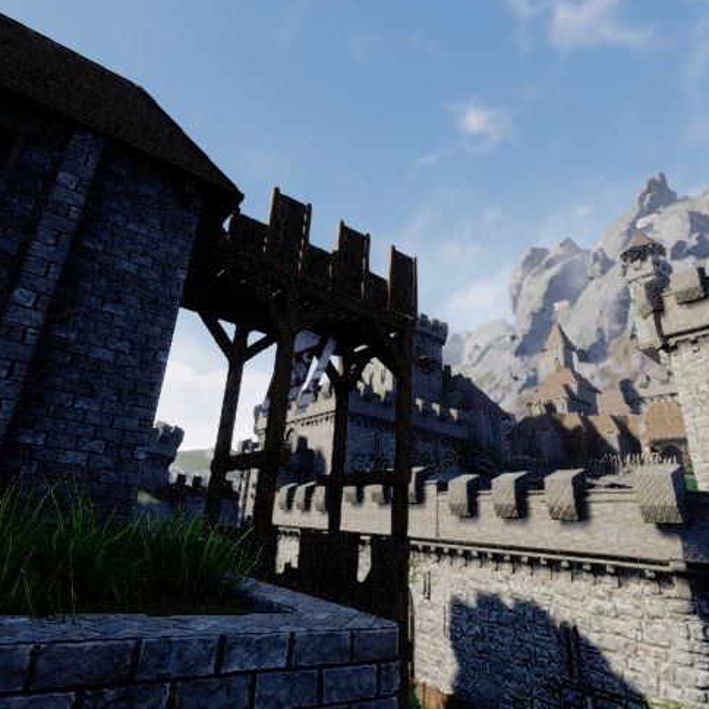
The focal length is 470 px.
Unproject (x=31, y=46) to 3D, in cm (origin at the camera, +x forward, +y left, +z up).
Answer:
(804, 599, 571)

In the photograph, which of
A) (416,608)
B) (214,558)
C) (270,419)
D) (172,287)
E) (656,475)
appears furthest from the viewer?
(416,608)

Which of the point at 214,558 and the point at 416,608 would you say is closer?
the point at 214,558

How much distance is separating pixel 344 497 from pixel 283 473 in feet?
56.8

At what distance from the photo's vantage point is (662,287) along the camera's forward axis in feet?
95.7

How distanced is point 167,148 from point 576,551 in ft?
74.2

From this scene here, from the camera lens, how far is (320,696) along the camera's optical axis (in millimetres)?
2771

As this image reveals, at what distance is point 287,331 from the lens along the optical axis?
11.1m

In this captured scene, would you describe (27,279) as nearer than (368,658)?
No

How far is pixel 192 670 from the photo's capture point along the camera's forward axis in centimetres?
239

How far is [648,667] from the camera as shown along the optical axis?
1925 cm

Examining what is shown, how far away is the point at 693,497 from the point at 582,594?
6.32 meters

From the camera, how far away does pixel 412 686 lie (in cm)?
2558

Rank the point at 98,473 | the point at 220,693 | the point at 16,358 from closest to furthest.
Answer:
the point at 220,693 → the point at 16,358 → the point at 98,473

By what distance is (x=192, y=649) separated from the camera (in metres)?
2.41

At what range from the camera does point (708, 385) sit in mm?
26456

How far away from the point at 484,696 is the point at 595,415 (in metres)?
56.6

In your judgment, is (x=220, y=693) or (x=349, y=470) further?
(x=349, y=470)

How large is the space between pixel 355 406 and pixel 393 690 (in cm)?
4885

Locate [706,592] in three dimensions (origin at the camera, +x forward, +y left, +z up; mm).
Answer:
(18815, -13021, -8817)

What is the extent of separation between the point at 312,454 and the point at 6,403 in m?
48.3

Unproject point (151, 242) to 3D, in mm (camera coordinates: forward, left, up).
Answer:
(7581, 3431, 1889)

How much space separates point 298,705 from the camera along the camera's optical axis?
268 centimetres
